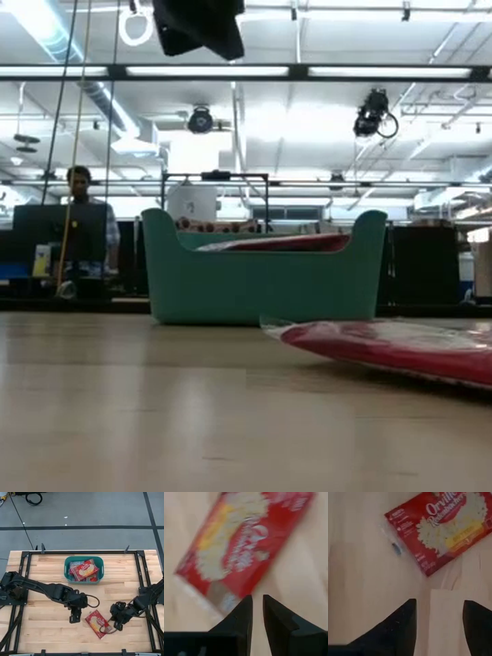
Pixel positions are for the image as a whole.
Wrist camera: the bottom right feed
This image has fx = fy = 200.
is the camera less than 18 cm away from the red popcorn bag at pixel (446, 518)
no

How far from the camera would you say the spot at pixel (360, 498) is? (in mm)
281

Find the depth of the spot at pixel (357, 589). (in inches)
10.7

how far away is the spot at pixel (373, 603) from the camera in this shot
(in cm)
27.2

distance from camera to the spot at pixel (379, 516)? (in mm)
281

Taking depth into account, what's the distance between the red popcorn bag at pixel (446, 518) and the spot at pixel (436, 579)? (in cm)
9.2

